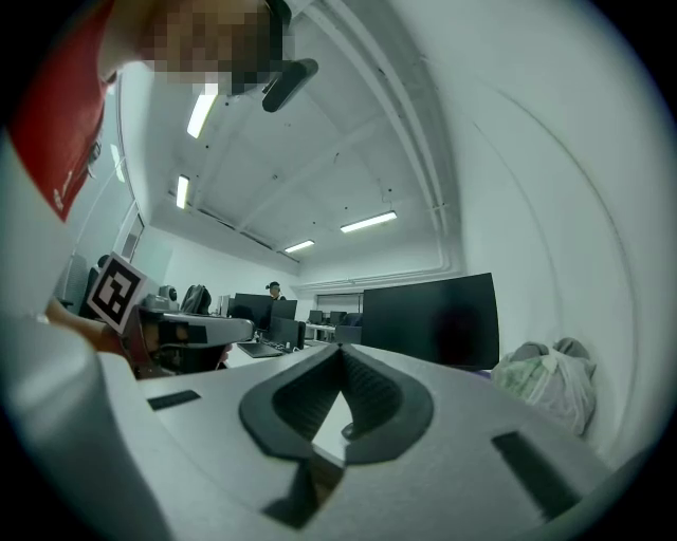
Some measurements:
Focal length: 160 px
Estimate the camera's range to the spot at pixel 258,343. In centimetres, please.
120.6 centimetres
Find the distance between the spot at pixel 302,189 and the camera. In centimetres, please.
304.8 centimetres
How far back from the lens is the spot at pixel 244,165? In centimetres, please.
249.7 centimetres
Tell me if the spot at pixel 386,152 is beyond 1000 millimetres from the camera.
yes
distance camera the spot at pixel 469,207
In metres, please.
1.506 metres
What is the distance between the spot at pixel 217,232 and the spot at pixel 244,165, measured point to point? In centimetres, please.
246.6 centimetres
